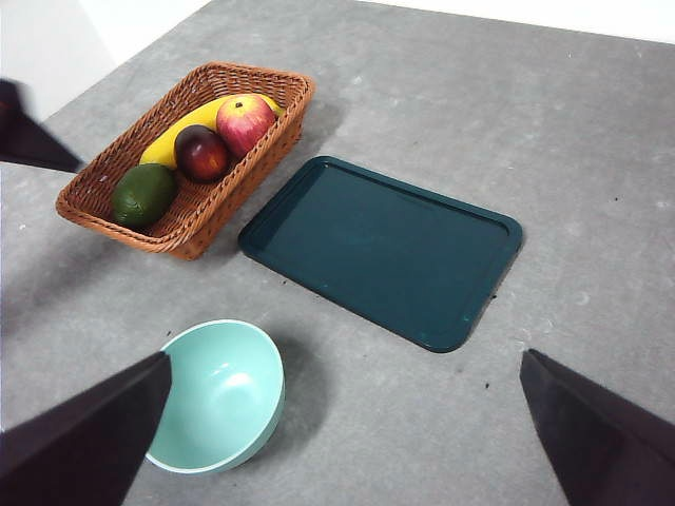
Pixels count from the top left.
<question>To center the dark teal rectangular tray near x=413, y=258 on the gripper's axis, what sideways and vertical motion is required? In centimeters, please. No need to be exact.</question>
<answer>right by 7 cm, down by 10 cm</answer>
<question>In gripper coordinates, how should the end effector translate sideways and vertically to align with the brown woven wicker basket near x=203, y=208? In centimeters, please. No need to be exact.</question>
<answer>left by 14 cm, down by 6 cm</answer>
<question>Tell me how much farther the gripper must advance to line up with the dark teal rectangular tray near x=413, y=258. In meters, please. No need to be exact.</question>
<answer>about 0.33 m</answer>
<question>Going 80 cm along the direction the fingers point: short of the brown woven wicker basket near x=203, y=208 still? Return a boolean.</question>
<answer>false</answer>
